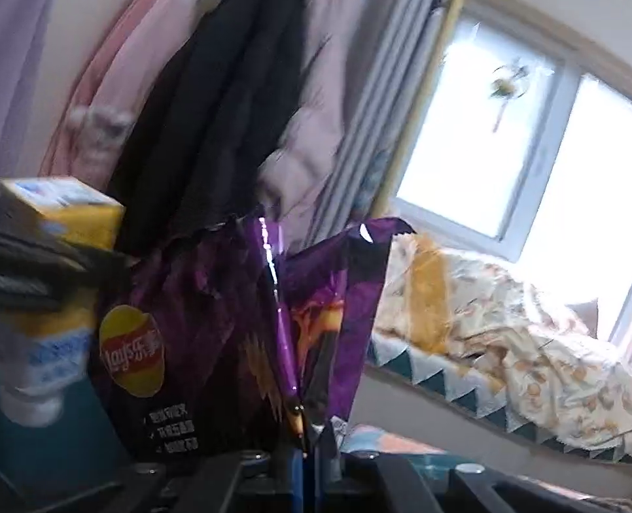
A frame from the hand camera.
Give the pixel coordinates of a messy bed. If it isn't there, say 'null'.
(515, 344)
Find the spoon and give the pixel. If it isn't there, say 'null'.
null
